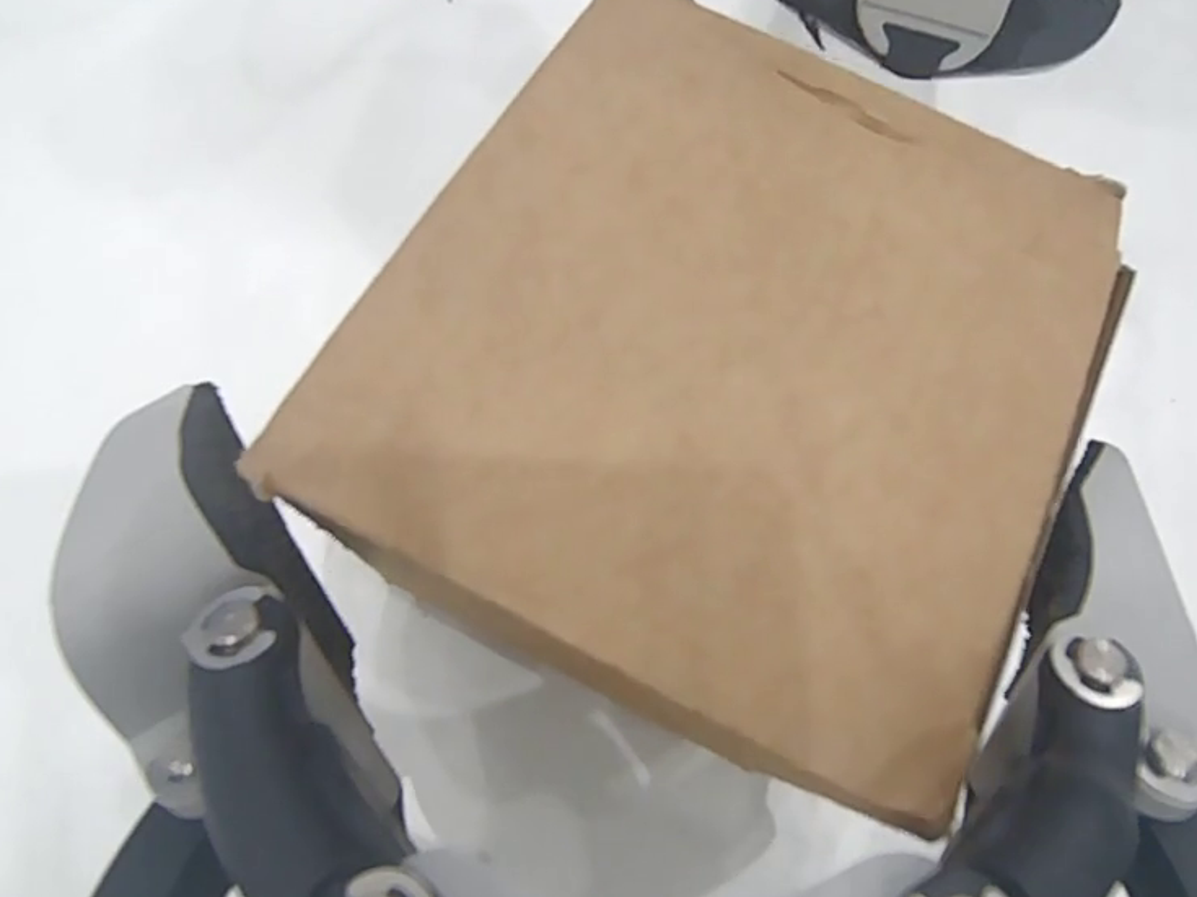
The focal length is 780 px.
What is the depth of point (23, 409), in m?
0.152
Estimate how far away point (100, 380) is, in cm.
15.6
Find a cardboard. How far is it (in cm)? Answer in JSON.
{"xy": [717, 389], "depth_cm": 9.3}
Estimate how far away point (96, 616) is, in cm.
7.6
